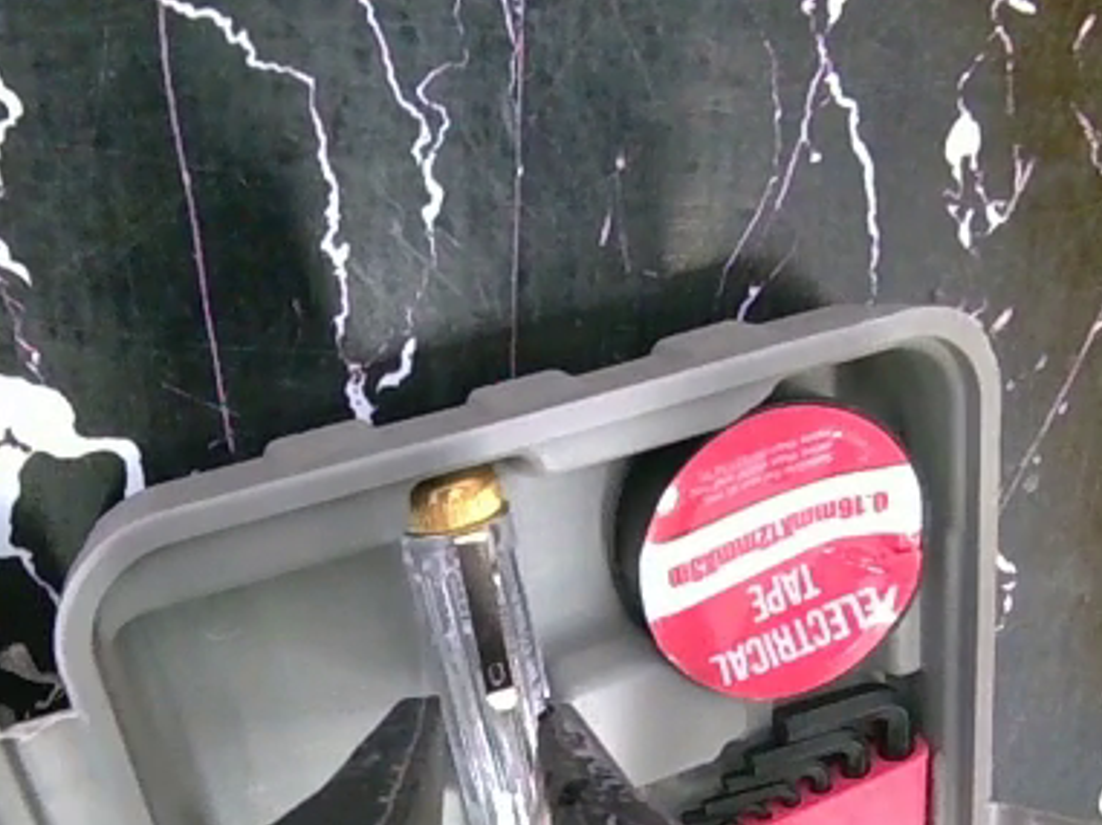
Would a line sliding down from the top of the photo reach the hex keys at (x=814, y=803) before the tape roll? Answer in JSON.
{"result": "no"}
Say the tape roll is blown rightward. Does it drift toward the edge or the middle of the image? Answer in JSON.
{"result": "the edge"}
